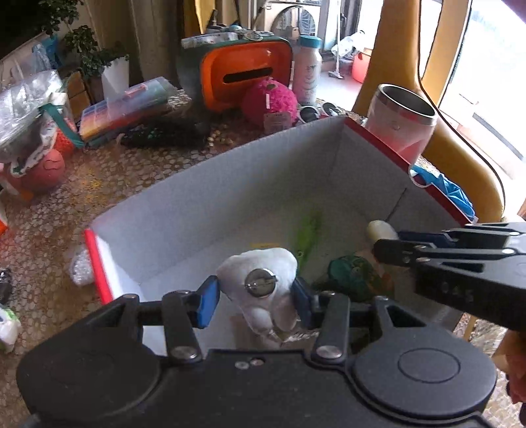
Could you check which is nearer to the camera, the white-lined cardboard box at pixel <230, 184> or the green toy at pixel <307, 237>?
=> the white-lined cardboard box
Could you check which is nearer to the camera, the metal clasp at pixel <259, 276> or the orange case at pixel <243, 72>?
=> the metal clasp
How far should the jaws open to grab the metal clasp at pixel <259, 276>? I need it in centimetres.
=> 1.8 cm
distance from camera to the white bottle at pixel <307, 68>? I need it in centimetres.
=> 36.9 cm
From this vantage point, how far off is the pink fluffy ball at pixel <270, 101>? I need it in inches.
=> 13.8 in
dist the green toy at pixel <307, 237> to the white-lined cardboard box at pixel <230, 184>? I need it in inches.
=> 4.0 in
